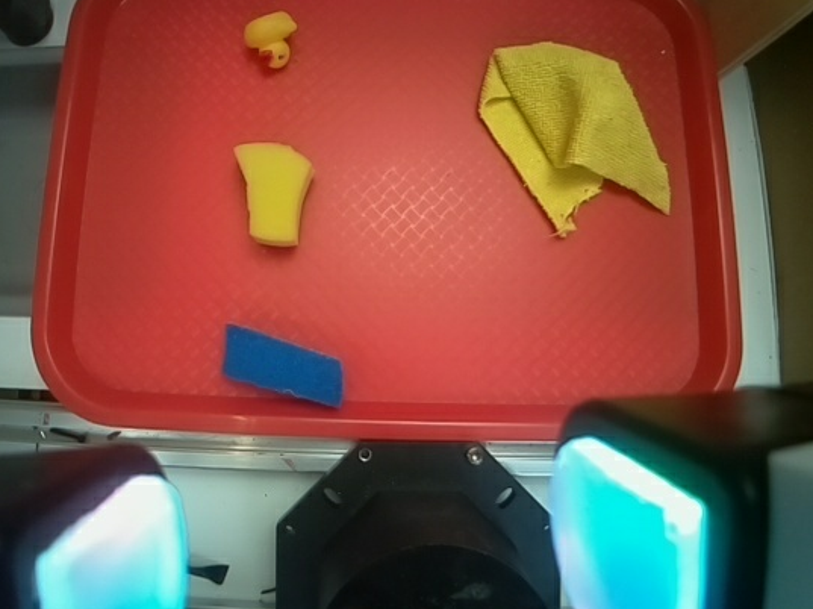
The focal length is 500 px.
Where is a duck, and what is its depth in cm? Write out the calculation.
Pixel: (270, 37)
Endpoints: (259, 53), (291, 17)
Size in pixels = sqrt((291 - 259)**2 + (53 - 17)**2) = 48 px
Actual size ~ 2.9 cm
Distance from the camera = focal length * actual size / size in pixels = 500 * 2.9 / 48 = 30.2 cm
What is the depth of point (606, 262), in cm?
30.5
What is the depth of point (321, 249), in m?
0.302
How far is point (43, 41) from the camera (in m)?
0.328
